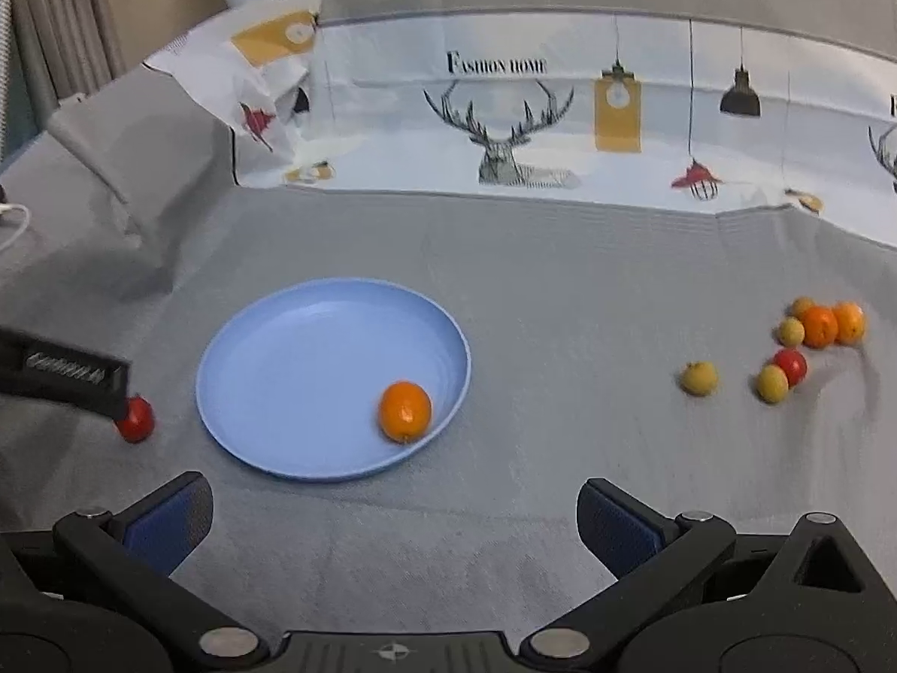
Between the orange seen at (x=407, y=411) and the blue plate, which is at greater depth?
The blue plate

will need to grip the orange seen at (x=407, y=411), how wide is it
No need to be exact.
~3 cm

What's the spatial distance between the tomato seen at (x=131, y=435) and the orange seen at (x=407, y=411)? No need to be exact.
~20 cm

